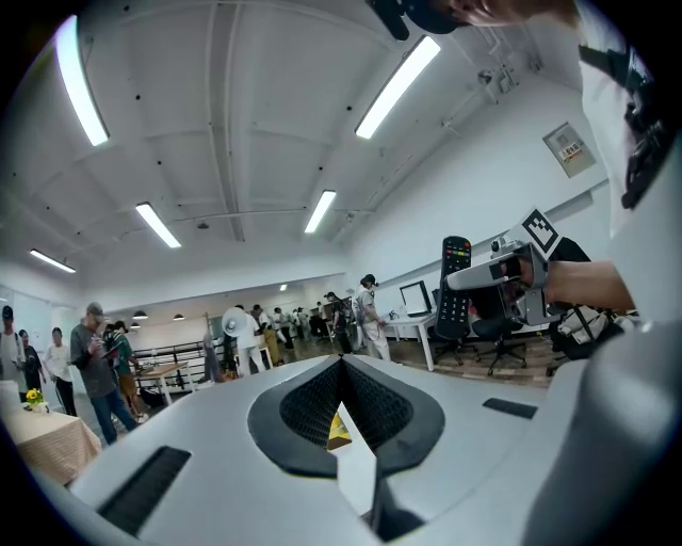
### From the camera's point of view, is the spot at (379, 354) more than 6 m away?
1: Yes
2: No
2

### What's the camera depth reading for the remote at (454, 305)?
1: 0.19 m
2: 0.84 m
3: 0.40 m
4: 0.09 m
1

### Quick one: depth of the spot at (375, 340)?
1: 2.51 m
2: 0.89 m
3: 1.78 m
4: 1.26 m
1

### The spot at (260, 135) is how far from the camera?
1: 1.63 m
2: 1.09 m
1

